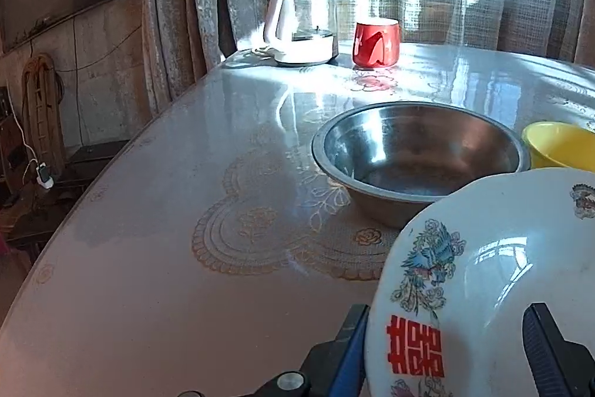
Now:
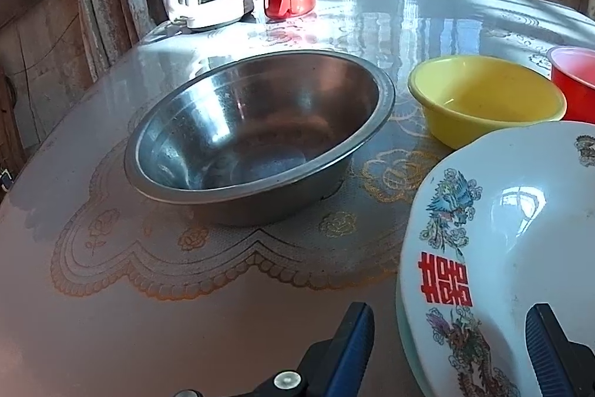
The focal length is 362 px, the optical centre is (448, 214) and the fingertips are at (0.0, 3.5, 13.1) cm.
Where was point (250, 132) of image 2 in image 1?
[400, 161]
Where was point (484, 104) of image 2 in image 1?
[568, 160]
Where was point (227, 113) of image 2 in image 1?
[386, 142]
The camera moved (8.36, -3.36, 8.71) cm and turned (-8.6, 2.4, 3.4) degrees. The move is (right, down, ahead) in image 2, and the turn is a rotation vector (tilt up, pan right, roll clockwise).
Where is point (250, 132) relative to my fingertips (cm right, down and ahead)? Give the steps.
In image 1: (400, 161)
Lens distortion: too large to triangulate
Depth by eye ≈ 24.2 cm
Right of the camera ≈ -15.2 cm
Down from the camera ≈ -6.3 cm
Offset = (right, down, depth) - fingertips = (-15.2, -6.3, 24.2) - (0.0, 3.5, 13.1) = (-15.2, -9.8, 11.1) cm
Would closing now pinch that exact spot? no
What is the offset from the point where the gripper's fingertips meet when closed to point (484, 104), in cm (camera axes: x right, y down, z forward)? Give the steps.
In image 1: (568, 160)
Lens distortion: too large to triangulate
Depth by eye ≈ 29.7 cm
Right of the camera ≈ 3.0 cm
Down from the camera ≈ -9.4 cm
Offset = (right, down, depth) - fingertips = (3.0, -9.4, 29.7) - (0.0, 3.5, 13.1) = (3.0, -12.9, 16.6) cm
Would closing now pinch that exact spot? no
